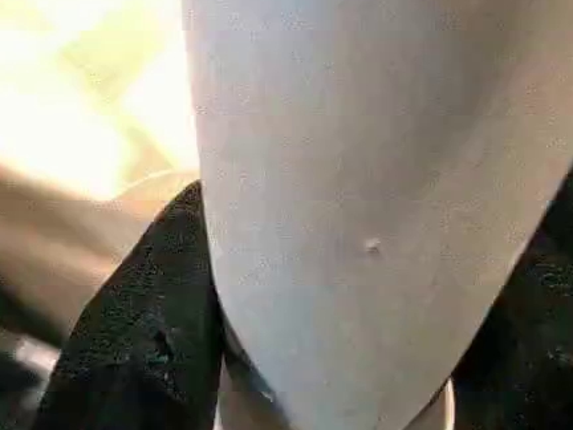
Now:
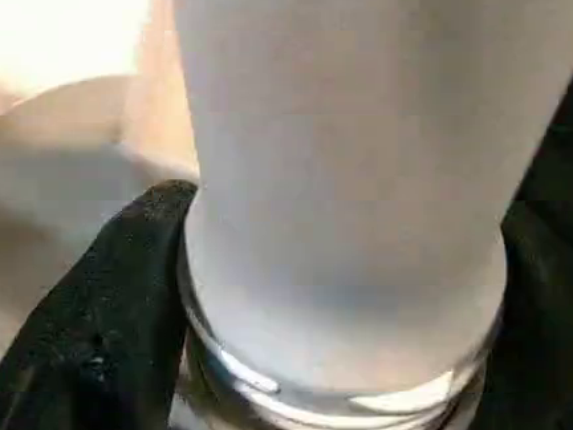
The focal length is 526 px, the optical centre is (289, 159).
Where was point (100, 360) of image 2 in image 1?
on the gripper
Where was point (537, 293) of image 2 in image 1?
on the gripper
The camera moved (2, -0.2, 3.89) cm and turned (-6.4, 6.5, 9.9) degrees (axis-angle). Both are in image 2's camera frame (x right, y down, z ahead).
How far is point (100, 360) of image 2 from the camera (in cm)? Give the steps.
Match in image 1: it moves with the camera, so can't triangulate
Depth by eye ≈ 6.2 cm
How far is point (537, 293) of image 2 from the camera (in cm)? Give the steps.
Match in image 1: it moves with the camera, so can't triangulate
Depth by eye ≈ 7.1 cm
